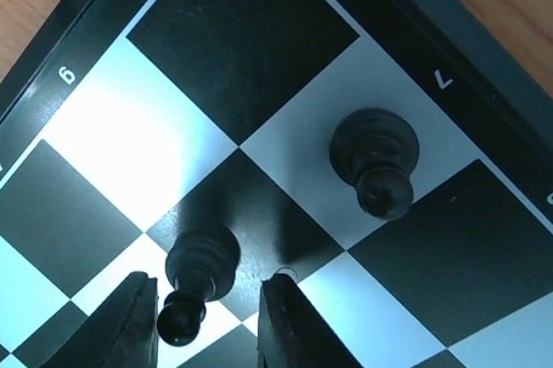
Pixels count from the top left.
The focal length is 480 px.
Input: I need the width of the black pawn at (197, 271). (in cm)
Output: 1.3
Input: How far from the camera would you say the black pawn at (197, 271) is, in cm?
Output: 9.9
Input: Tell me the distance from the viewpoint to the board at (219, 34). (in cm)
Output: 9.0
